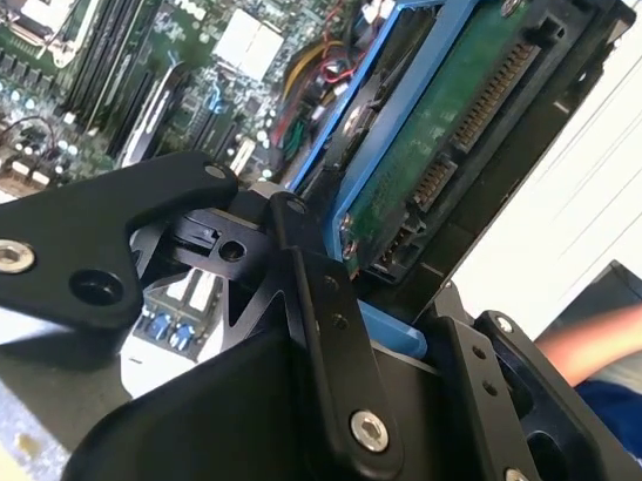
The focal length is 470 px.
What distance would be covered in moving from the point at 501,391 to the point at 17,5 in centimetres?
45.8

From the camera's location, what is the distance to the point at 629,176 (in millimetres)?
471

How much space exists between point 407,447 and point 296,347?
25 mm

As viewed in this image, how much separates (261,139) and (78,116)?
16.1 cm

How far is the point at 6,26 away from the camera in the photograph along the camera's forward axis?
1.263 ft

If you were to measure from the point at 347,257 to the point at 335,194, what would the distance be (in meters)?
0.024

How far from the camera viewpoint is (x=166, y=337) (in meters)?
0.366

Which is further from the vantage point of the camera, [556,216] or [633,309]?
[633,309]

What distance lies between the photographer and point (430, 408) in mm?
89

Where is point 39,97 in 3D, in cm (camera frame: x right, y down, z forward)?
(-24.7, -12.5, 41.0)

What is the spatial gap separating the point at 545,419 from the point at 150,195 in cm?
9.7

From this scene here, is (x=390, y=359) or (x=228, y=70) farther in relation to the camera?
(x=228, y=70)

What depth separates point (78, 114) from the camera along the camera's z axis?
41.1cm

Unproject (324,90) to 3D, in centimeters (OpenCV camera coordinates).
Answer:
(0.3, -13.0, 39.9)

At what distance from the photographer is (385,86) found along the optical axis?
0.487 ft

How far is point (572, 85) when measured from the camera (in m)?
0.097

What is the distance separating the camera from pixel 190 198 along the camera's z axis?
10.0 cm

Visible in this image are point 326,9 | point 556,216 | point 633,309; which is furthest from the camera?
point 633,309

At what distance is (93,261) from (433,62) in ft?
0.306

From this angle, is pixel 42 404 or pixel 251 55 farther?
pixel 251 55

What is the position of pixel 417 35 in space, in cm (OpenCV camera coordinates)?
(3.1, -6.6, 14.7)

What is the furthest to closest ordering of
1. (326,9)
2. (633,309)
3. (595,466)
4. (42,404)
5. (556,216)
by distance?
(633,309), (556,216), (326,9), (595,466), (42,404)

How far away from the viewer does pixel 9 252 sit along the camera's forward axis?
68 millimetres
